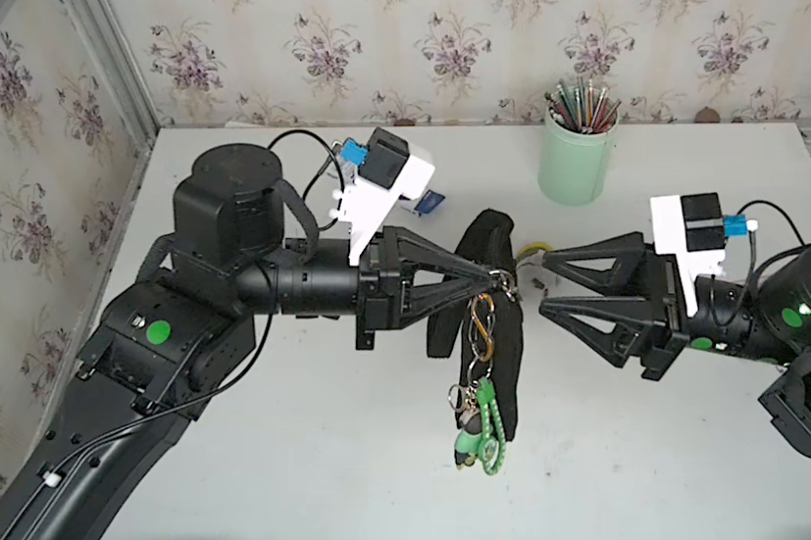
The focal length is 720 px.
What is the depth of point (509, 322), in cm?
56.6
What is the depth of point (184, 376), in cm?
44.0
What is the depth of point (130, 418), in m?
0.42
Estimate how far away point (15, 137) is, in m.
0.92
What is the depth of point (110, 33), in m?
1.10
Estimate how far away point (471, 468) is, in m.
0.62
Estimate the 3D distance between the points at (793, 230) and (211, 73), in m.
0.96
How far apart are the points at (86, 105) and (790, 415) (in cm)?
104.6
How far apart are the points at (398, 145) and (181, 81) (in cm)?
85.4
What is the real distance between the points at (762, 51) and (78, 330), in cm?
113.7
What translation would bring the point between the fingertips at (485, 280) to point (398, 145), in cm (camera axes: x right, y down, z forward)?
-6.2, -10.1, -5.8
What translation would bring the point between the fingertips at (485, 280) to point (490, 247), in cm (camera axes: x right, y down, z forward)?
0.9, -1.2, 17.1
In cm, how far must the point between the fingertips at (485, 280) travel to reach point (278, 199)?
17.3
